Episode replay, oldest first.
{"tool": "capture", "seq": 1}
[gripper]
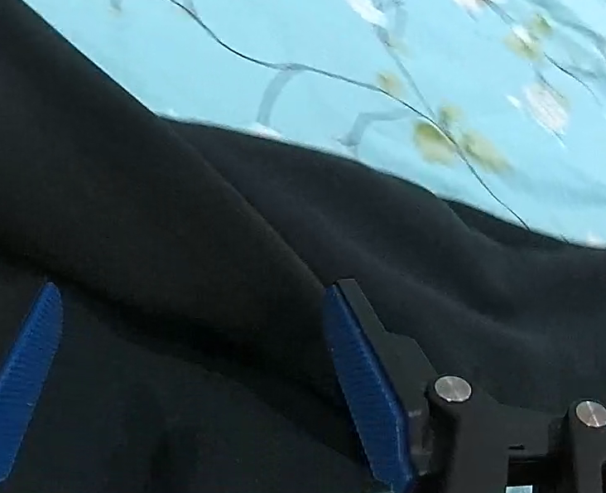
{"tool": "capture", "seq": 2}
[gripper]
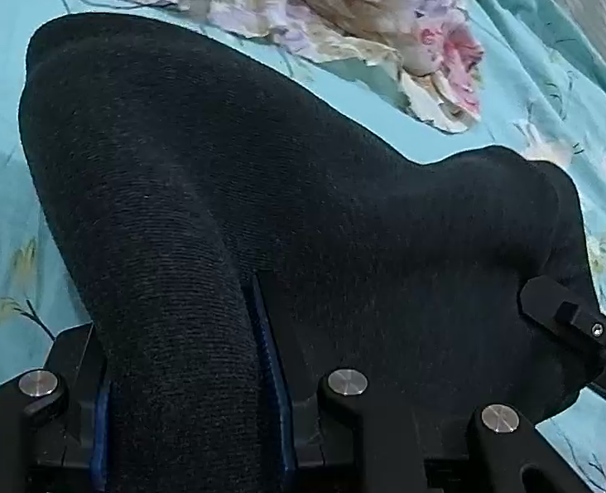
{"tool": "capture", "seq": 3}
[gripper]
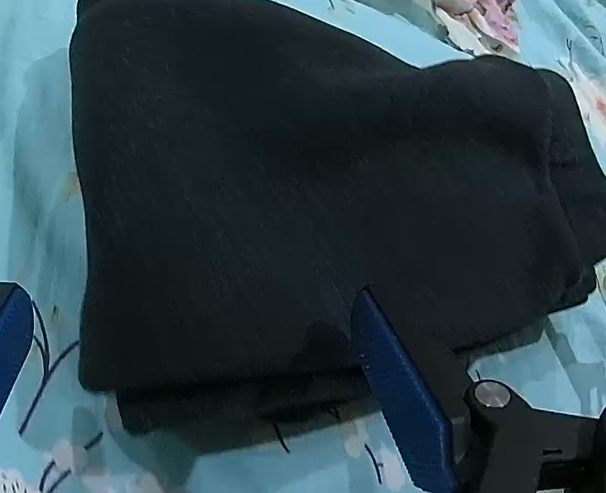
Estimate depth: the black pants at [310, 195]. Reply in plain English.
The camera's distance to the black pants at [310, 195] comes out to 162 millimetres.
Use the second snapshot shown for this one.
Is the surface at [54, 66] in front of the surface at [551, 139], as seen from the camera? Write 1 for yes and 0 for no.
1
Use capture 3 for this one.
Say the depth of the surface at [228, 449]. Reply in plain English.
The depth of the surface at [228, 449] is 167 millimetres.
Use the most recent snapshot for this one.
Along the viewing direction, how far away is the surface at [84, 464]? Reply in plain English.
The estimated depth of the surface at [84, 464] from the camera is 142 millimetres.
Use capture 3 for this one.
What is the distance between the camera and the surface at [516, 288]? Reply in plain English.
Along the camera's viewing axis, the surface at [516, 288] is 193 millimetres out.
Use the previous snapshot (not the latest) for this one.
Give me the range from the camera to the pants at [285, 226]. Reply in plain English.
The depth at the pants at [285, 226] is 130 millimetres.
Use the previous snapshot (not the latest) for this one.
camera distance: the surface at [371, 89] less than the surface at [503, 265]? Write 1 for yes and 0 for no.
0
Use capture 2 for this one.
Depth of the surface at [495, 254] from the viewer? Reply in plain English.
Looking through the camera, the surface at [495, 254] is about 179 millimetres away.
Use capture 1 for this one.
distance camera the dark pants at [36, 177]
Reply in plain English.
The range from the camera to the dark pants at [36, 177] is 145 millimetres.
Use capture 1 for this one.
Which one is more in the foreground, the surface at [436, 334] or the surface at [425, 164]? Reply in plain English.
From the camera's viewpoint, the closer of the surface at [436, 334] and the surface at [425, 164] is the surface at [436, 334].
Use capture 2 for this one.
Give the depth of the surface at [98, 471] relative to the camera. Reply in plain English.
The surface at [98, 471] has a depth from the camera of 69 millimetres.
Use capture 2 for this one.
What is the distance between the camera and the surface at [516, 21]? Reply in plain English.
The surface at [516, 21] lies at roughly 498 millimetres from the camera.
